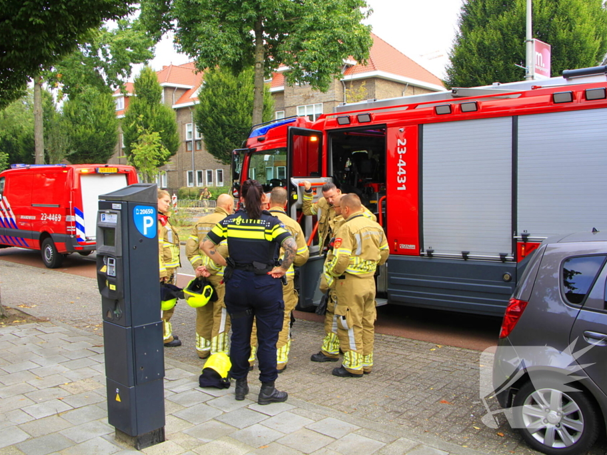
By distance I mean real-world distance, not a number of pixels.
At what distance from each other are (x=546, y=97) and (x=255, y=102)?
38.9ft

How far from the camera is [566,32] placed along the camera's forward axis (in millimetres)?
18576

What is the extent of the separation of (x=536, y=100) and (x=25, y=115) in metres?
49.6

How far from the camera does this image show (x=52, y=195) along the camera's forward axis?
12576 mm

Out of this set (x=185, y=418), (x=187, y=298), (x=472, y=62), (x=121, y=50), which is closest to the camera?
(x=185, y=418)

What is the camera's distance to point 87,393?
4706mm

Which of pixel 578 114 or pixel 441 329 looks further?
pixel 441 329

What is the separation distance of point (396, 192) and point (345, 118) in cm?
129

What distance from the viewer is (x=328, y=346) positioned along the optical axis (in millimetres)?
5785

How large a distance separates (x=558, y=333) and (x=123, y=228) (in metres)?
2.88

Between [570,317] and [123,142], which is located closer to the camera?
[570,317]

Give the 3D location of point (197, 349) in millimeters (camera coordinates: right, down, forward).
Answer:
(-1118, 1286, 5797)

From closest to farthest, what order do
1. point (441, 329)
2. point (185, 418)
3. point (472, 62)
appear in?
point (185, 418)
point (441, 329)
point (472, 62)

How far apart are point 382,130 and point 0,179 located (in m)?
11.6

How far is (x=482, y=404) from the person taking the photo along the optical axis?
457 cm

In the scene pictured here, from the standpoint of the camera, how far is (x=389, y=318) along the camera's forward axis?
786 cm

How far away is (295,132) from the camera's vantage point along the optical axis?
7.31 m

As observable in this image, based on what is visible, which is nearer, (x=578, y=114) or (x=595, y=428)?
(x=595, y=428)

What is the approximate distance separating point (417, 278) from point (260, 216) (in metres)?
2.99

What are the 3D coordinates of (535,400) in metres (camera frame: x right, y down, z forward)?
(1.55, 1.15, 3.72)

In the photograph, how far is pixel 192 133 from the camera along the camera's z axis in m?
43.1

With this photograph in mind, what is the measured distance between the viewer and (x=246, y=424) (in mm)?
4043

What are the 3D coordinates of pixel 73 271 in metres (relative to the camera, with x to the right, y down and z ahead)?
(-5.29, 1.01, 12.59)
